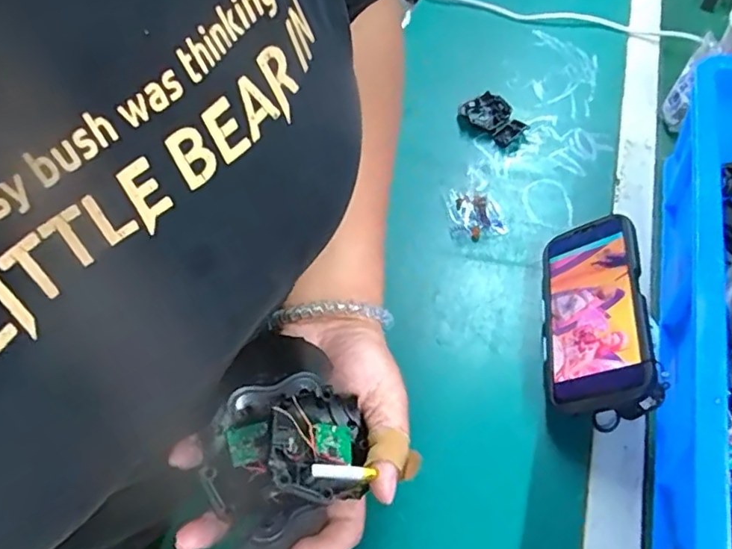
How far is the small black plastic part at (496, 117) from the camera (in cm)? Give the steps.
Endpoints: (460, 105), (524, 136)
Physical size: about 8.3 cm
Size in the image = sqrt((524 - 460)^2 + (136 - 105)^2) = 71 px
Focal length: about 570 px
Distance from the camera = focal length * physical size / size in the image = 570 * 8.3 / 71 = 66.6 cm
